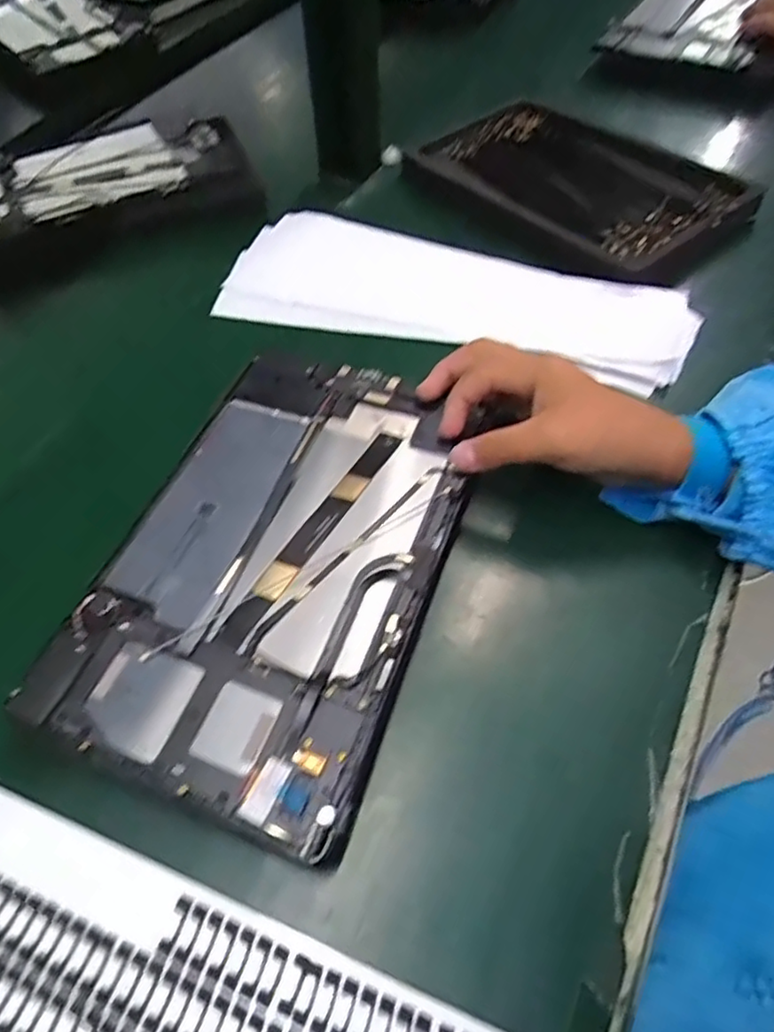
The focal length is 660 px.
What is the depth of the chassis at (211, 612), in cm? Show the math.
Edges: (375, 371), (167, 797)
Actual size ≈ 23.0 cm
Size in the image = sqrt((375 - 167)^2 + (797 - 371)^2) = 474 px
Distance from the camera = focal length * actual size / size in the image = 660 * 23.0 / 474 = 32.0 cm
